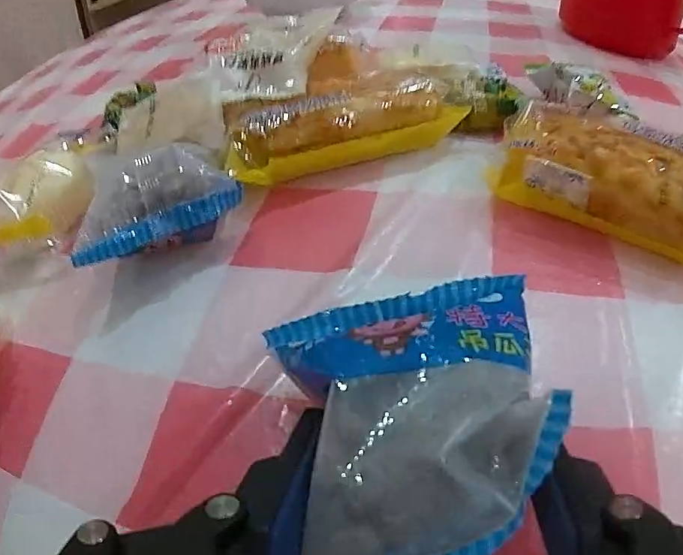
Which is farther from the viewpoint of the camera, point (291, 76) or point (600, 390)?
point (291, 76)

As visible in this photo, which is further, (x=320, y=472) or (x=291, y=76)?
(x=291, y=76)

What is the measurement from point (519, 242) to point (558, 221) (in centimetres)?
2.5

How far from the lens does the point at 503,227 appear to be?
0.194 meters

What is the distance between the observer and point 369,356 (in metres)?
0.111

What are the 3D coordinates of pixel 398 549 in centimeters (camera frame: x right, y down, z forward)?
(1.0, 5.5, 8.1)

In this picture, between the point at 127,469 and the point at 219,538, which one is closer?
the point at 219,538

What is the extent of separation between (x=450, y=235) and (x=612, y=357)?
8.5 centimetres

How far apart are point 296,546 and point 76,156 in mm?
243

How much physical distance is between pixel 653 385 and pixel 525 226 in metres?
0.091

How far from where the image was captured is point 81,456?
5.52 inches

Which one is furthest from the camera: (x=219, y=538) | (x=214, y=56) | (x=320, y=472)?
(x=214, y=56)

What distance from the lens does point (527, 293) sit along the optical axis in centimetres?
16.7

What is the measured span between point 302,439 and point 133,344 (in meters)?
0.103

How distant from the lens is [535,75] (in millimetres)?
266

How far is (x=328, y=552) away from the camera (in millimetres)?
86

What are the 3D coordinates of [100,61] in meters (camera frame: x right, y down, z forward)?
(-0.328, -0.279, 0.499)

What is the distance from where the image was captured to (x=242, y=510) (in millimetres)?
78

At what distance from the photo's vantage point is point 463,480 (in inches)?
3.30

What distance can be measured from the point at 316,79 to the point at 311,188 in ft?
0.304

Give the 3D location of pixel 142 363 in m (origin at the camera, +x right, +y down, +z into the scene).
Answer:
(-0.078, 0.032, 0.166)

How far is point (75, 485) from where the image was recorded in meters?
0.132

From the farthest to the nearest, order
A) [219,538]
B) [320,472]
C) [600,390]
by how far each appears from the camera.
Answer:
[600,390], [320,472], [219,538]
